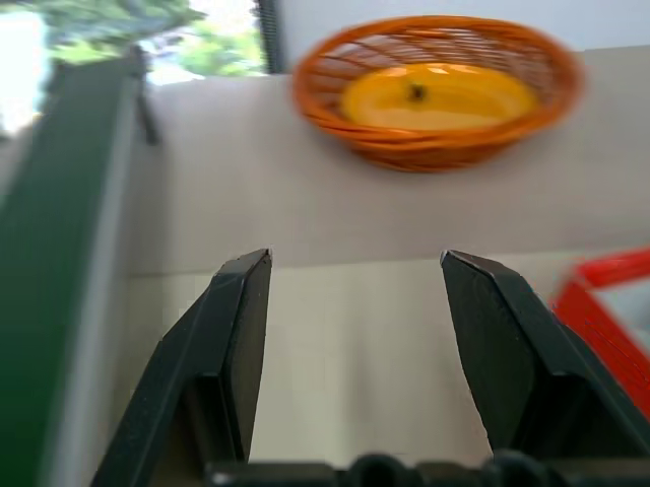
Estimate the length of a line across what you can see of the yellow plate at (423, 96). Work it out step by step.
True size ~ 19.3 cm
Edges: (343, 96), (534, 96)
Size in the image = 534 - 343 = 191 px
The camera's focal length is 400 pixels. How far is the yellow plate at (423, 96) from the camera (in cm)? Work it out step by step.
Depth = focal length * true size / size in the image = 400 * 19.3 / 191 = 40.4 cm
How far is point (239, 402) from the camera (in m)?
0.066
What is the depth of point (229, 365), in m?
0.061
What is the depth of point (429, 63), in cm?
44.4
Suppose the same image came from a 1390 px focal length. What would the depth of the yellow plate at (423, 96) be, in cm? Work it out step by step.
Depth = focal length * true size / size in the image = 1390 * 19.3 / 191 = 140.5 cm
